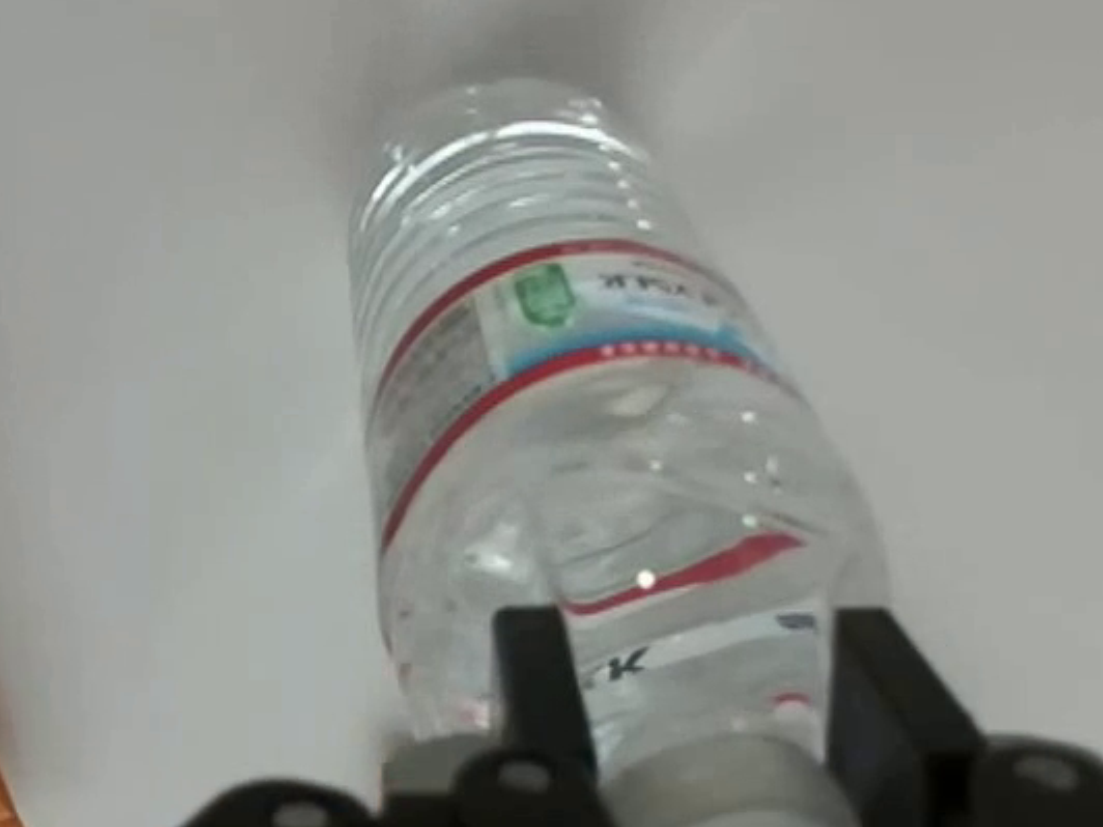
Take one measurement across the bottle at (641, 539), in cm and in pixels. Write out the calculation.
True size ≈ 6.1 cm
Edge pixels: (380, 563), (872, 519)
Size in pixels = √((872 - 380)² + (563 - 519)²) = 494 px
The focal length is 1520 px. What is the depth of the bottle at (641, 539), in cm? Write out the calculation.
Distance = focal length · true size / size in pixels = 1520 · 6.1 / 494 = 18.8 cm
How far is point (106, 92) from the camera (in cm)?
30.7
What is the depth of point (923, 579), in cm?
35.4
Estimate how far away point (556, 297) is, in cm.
20.7
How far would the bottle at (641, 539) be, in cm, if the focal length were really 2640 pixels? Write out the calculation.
Distance = focal length · true size / size in pixels = 2640 · 6.1 / 494 = 32.6 cm
